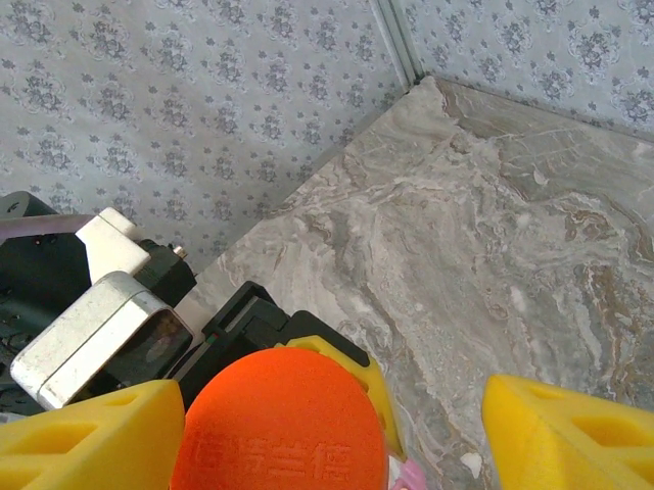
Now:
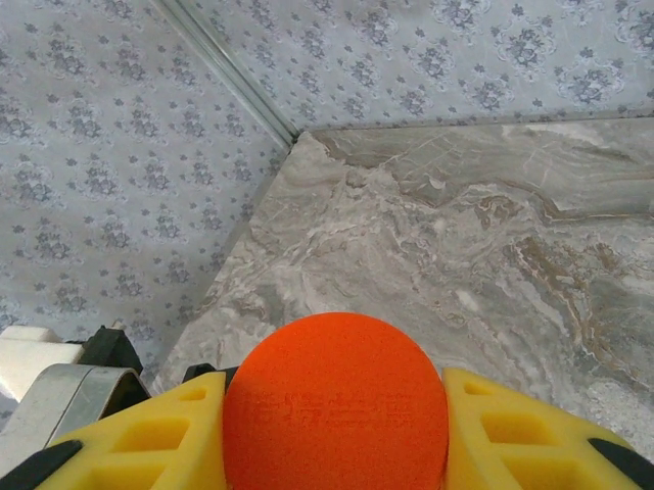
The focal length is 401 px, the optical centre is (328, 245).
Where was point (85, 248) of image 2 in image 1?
[199, 124]
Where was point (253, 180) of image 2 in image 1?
[363, 108]
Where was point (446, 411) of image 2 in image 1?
on the gripper
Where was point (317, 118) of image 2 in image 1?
[447, 67]
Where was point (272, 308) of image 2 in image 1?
[338, 235]
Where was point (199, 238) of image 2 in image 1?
[296, 147]
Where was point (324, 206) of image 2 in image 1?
[420, 159]
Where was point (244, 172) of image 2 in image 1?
[357, 97]
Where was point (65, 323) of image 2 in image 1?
[166, 182]
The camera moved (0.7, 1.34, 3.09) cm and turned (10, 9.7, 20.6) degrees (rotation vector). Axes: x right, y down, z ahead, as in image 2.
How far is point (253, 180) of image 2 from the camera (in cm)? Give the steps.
In image 1: (363, 108)
Lens distortion: small
Without the rotation = (363, 108) rotated by (-10, -9.7, -20.6) degrees = (260, 189)
Shift in y = 189 - 180 = 9 px, too small to triangulate
Depth by eye ~ 81.8 cm
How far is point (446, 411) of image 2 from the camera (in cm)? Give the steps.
In image 1: it moves with the camera, so can't triangulate
Depth by eye ~ 7.5 cm
